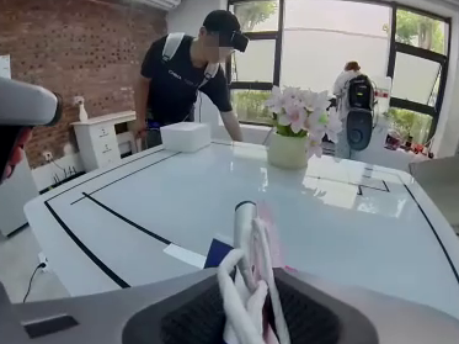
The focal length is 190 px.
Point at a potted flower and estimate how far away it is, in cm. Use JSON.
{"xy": [304, 118], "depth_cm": 37.7}
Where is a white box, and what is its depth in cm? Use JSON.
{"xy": [181, 137], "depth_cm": 52.7}
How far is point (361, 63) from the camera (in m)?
2.318
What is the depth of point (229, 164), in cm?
47.0
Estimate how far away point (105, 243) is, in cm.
20.5
